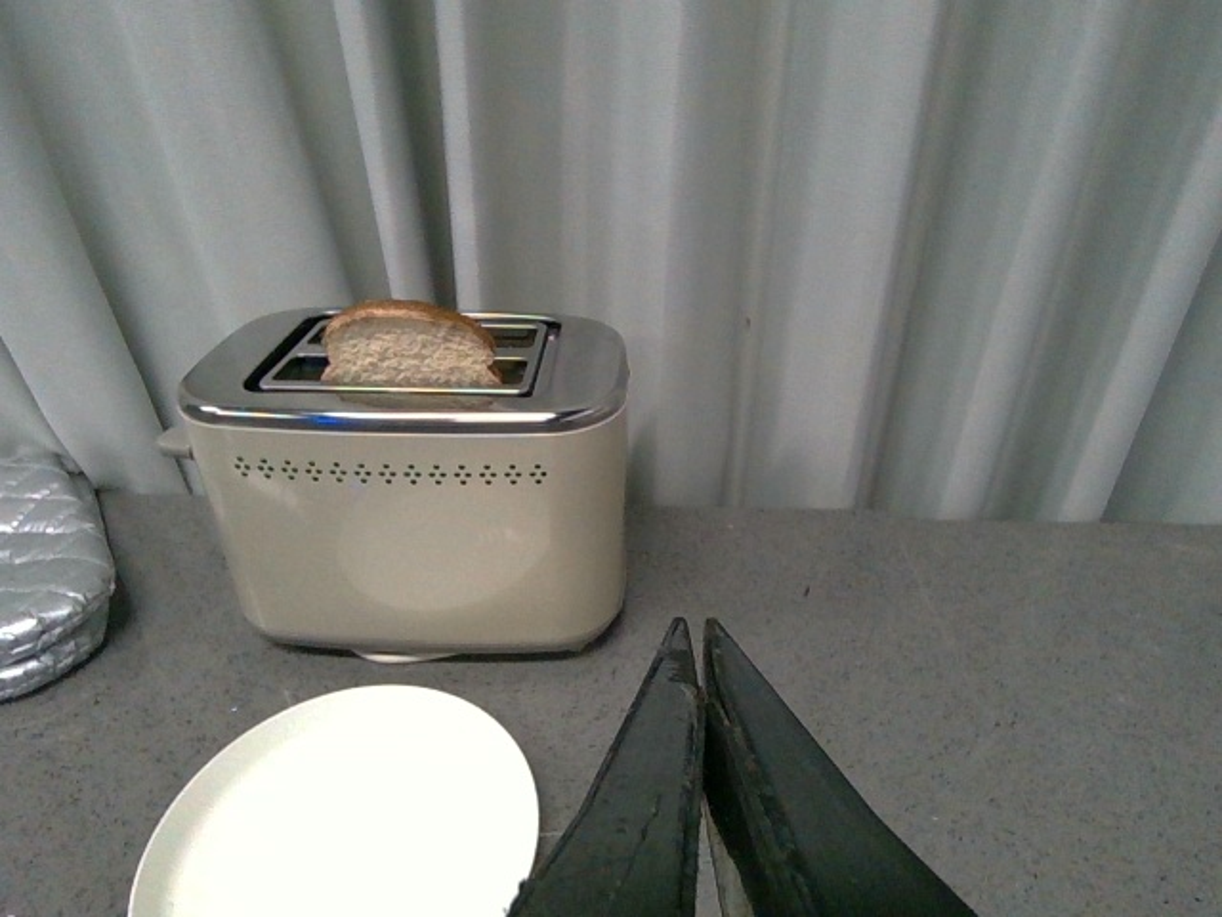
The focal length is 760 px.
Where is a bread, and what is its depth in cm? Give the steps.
Position in the image: (407, 346)
Endpoints: (323, 343), (493, 343)
Apparent size = 493 - 323 = 170 px
Physical size ~ 9.3 cm
Depth = focal length * physical size / apparent size = 760 * 9.3 / 170 = 41.6 cm
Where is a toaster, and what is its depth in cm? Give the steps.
Position in the image: (411, 518)
Endpoints: (200, 481), (624, 489)
Apparent size = sqrt((624 - 200)**2 + (489 - 481)**2) = 424 px
Physical size ~ 23.9 cm
Depth = focal length * physical size / apparent size = 760 * 23.9 / 424 = 42.8 cm
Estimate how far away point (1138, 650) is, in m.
0.500
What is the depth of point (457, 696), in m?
0.465
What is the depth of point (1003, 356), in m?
0.570
